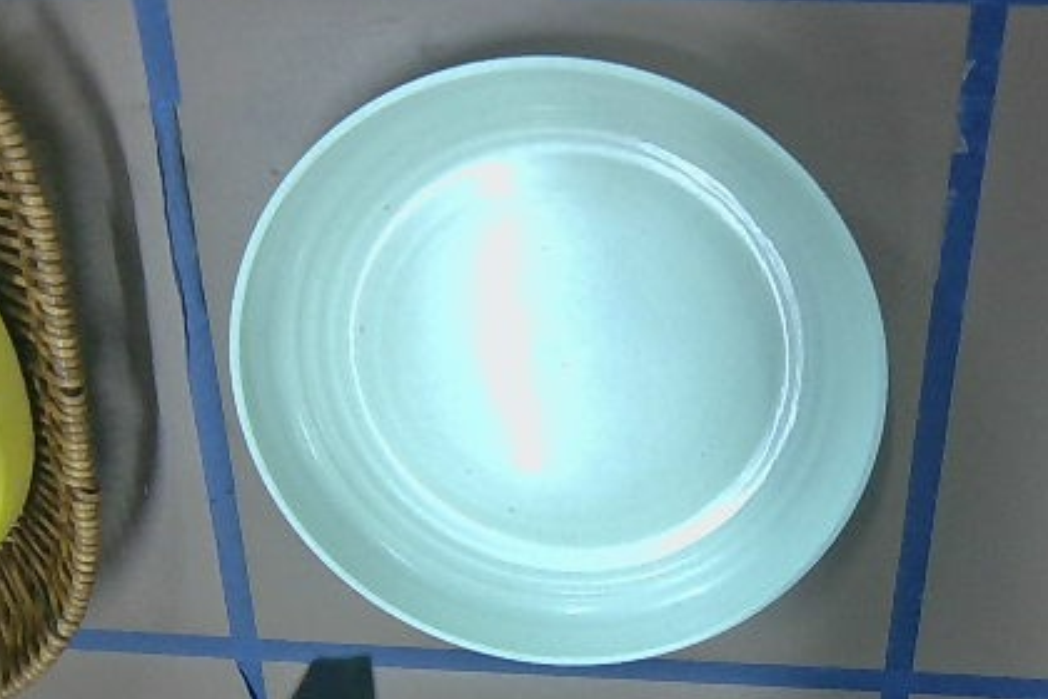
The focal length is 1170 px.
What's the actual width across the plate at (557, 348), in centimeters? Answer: I'd say 19.6 centimetres.
